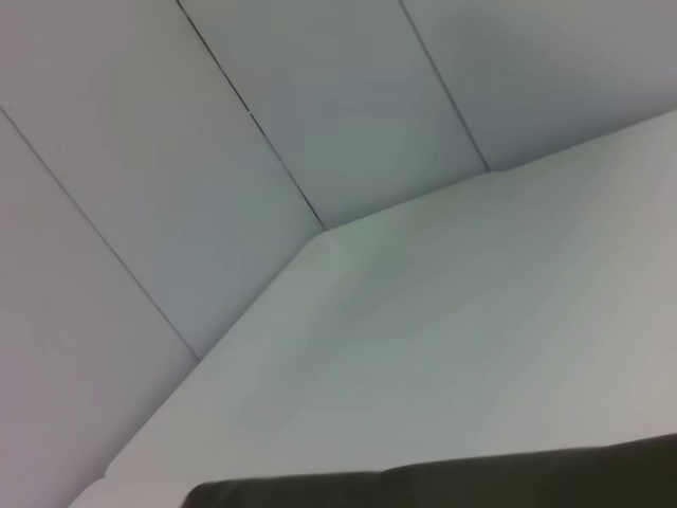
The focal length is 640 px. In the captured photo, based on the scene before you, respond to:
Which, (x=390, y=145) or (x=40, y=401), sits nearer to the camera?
(x=40, y=401)

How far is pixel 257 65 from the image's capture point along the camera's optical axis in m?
1.109

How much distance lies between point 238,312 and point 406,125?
1.414 feet

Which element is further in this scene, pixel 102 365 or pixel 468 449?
pixel 102 365

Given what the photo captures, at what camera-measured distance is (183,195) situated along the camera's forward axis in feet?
3.504

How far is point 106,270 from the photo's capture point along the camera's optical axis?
951 millimetres

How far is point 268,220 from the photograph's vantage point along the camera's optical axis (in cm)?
119.7

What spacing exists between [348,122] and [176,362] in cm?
48.5

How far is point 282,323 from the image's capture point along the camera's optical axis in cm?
95.4

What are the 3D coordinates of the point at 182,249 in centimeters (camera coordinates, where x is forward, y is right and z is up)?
(105.3, -26.5, 1.3)

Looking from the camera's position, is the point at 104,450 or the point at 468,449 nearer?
the point at 468,449

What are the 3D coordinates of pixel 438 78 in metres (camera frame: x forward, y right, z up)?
(0.952, 0.139, 0.264)

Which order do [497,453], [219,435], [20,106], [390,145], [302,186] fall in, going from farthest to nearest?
1. [302,186]
2. [390,145]
3. [20,106]
4. [219,435]
5. [497,453]

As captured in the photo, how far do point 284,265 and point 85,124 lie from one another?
0.427m

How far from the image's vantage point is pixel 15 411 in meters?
0.832

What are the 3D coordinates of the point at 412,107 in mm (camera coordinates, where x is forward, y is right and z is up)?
(1003, 106, 234)

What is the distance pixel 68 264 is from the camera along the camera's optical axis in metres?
0.910

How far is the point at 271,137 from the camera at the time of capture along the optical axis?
1.195 m

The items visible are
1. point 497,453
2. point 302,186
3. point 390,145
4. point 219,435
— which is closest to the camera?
point 497,453

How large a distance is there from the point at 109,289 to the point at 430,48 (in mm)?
586

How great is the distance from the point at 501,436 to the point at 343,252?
623mm

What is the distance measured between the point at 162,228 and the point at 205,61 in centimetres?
31.9

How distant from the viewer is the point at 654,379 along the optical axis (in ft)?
1.453
